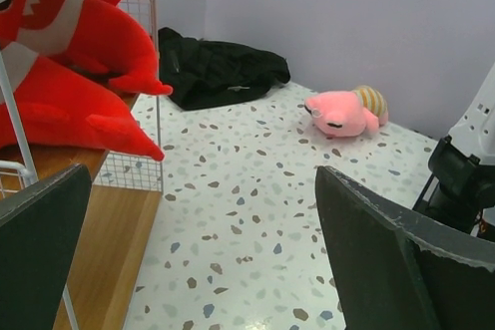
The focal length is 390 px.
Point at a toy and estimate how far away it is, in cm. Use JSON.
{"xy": [341, 114], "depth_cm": 74.4}
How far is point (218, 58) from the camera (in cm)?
98.1
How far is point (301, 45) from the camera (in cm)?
100.0
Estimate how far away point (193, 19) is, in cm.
116.3
